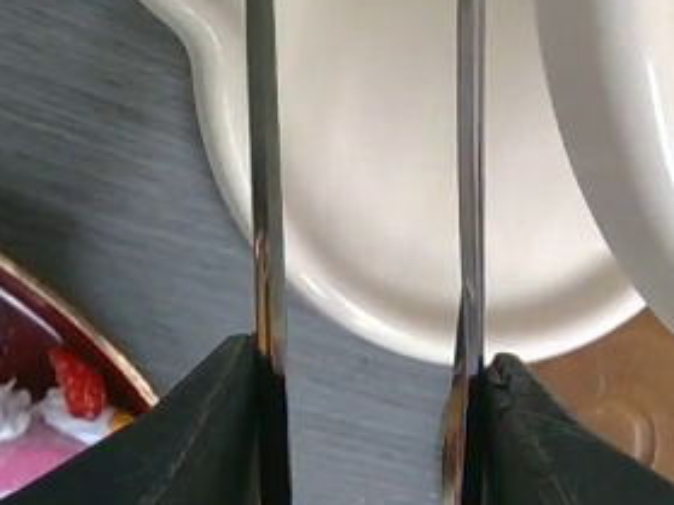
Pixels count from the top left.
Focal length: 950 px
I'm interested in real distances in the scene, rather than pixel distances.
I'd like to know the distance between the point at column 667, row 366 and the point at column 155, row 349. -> approximately 16.4cm
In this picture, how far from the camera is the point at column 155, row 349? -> approximately 25.9cm
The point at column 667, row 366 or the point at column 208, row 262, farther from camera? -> the point at column 667, row 366
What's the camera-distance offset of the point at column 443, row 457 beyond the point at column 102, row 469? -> approximately 19.7cm
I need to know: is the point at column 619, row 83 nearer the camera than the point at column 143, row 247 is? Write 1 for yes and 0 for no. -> 1
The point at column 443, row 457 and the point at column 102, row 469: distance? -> approximately 20.9cm
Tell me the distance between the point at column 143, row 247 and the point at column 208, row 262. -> approximately 1.8cm
